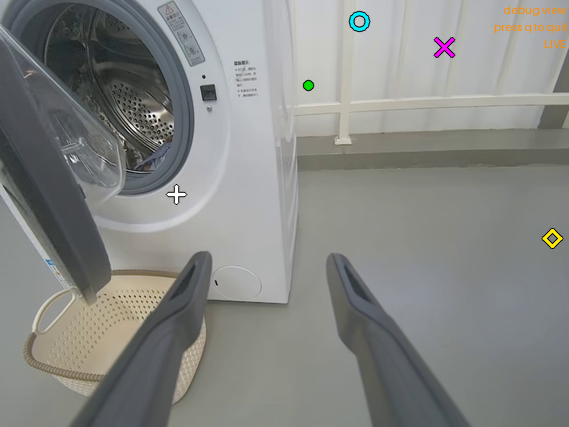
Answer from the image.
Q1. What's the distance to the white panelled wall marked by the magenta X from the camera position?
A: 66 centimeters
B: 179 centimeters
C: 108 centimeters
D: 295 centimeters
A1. C

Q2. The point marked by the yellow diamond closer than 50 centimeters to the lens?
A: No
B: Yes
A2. A

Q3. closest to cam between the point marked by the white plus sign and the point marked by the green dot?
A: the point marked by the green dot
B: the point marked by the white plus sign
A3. B

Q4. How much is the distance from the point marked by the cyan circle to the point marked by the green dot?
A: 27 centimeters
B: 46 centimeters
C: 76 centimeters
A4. A

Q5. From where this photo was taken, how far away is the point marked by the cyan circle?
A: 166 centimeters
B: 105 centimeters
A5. B

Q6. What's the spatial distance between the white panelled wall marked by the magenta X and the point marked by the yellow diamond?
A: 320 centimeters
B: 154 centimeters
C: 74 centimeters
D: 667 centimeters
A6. C

